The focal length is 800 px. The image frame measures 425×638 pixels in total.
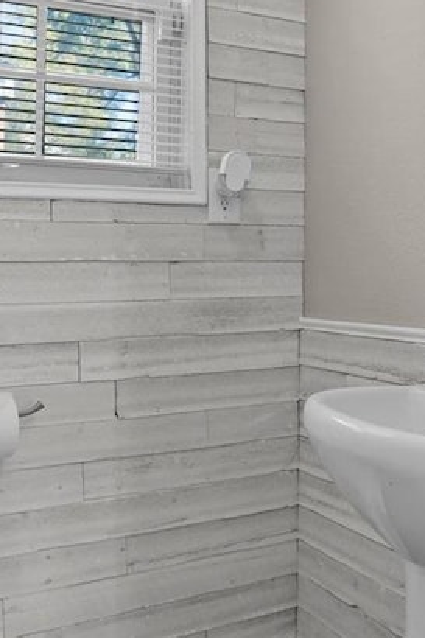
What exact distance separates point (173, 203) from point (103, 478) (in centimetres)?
64

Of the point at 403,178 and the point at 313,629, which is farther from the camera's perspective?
the point at 313,629

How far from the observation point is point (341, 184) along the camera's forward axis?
6.16ft

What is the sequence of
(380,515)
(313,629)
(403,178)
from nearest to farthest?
(380,515), (403,178), (313,629)

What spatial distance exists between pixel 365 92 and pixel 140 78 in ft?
1.72

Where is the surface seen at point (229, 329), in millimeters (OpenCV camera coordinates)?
(43, 21, 1941)

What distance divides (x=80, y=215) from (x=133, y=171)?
7.4 inches

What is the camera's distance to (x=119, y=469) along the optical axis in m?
1.83

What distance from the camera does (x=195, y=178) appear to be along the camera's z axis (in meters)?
1.87

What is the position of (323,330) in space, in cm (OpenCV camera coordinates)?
(27, 3, 193)

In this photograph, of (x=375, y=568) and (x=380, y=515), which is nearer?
(x=380, y=515)

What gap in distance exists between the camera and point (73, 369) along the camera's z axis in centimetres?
177

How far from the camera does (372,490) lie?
3.37 ft

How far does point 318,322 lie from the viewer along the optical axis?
1.95 metres

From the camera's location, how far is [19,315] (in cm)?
171

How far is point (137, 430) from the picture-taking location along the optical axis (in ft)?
6.05

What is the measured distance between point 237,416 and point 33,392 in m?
0.50

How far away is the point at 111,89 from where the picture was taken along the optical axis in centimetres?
183

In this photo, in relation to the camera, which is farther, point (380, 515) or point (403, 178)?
point (403, 178)

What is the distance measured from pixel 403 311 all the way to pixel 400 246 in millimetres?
140

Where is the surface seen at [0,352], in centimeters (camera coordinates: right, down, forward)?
(-44, 7, 170)

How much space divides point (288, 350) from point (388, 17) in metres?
0.83

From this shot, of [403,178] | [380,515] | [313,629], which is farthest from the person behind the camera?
[313,629]
